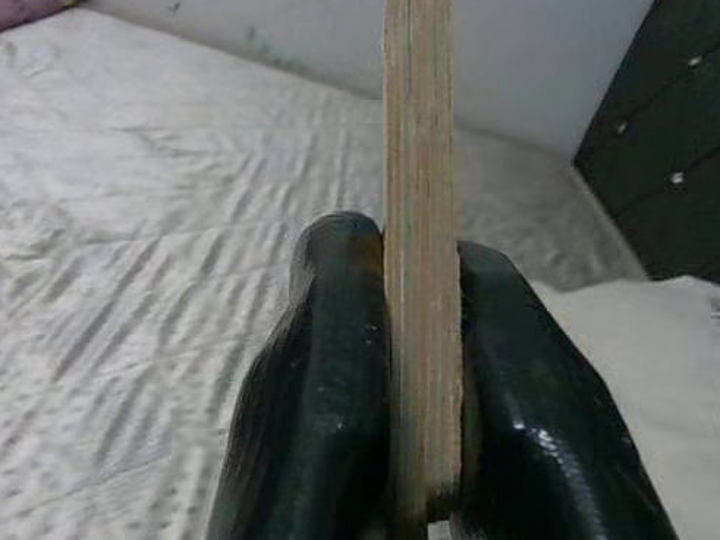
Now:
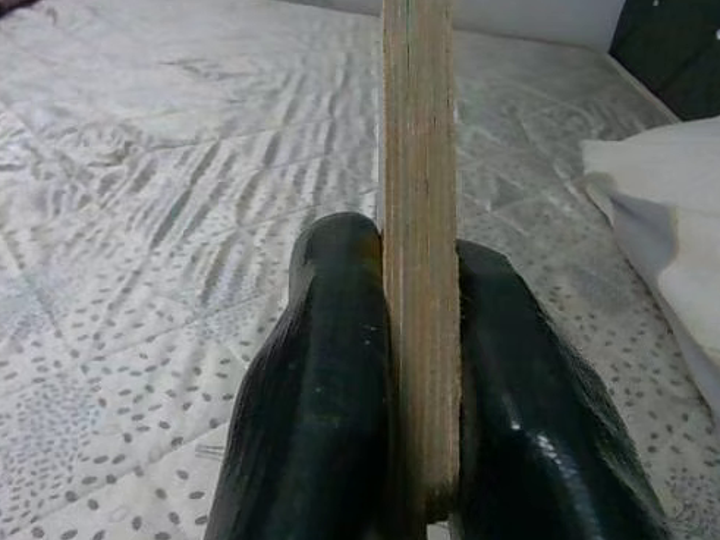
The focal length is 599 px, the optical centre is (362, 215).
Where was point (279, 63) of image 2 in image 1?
[240, 142]
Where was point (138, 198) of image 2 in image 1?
[53, 310]
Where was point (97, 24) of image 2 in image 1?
[56, 70]
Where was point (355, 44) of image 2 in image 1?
[323, 124]
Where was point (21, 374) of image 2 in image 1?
out of view
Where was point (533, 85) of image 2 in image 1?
[494, 194]
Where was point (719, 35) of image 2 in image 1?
[677, 179]
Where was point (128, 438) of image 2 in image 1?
out of view
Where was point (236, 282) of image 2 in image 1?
[141, 436]
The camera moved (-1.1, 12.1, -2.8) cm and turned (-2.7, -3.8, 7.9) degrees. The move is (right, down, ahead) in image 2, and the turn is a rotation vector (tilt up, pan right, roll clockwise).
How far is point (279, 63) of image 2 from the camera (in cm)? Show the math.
In image 1: (240, 142)
Lens distortion: small
With the camera's turn undone = (240, 142) rotated by (2.7, 3.8, -7.9) degrees = (269, 129)
Parallax in y = 129 - 63 = 66 px
Pixels from centre = 129 - 215 = -86 px
Depth = (focal length × move down - pixels from centre × move ahead) / parallax = (599 × 12.1 - (-86) × (-2.8)) / 66 = (7247.9 - 240.8) / 66 = 7007.1 / 66 = 106.2 cm
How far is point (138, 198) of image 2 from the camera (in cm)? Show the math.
In image 1: (53, 310)
Lens distortion: small
With the camera's turn undone = (53, 310) rotated by (2.7, 3.8, -7.9) degrees = (117, 316)
Parallax in y = 316 - 198 = 118 px
Pixels from centre = 316 - 215 = 101 px
Depth = (focal length × move down - pixels from centre × move ahead) / parallax = (599 × 12.1 - 101 × (-2.8)) / 118 = (7247.9 - (-282.8)) / 118 = 7530.7 / 118 = 63.8 cm
